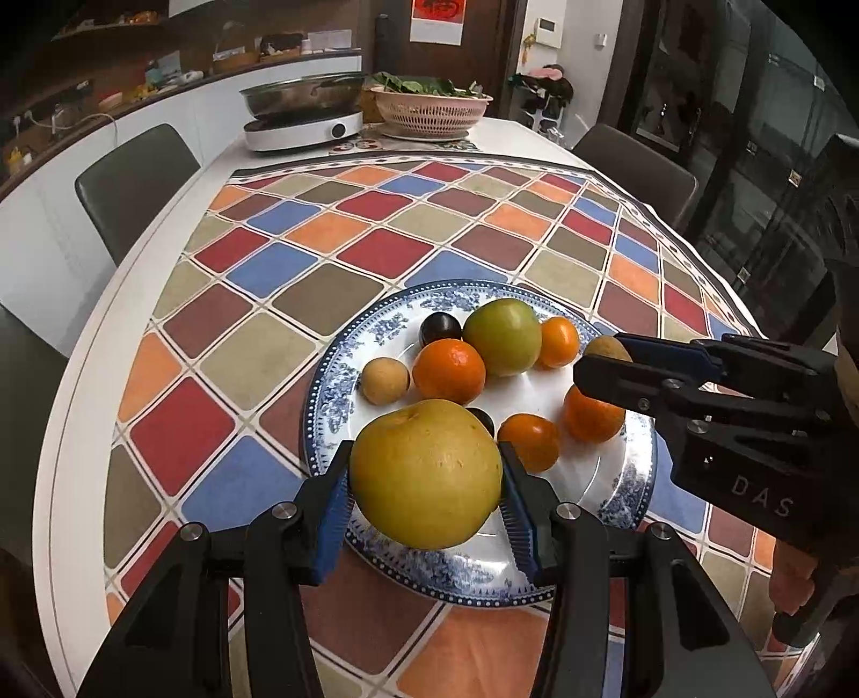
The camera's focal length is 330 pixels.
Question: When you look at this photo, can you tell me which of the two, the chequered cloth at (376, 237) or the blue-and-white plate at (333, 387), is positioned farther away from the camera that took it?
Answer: The chequered cloth.

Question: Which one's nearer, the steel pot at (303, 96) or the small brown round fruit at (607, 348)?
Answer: The small brown round fruit.

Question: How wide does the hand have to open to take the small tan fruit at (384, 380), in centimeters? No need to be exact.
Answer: 3 centimetres.

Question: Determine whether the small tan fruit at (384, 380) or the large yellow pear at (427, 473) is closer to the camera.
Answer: The large yellow pear.

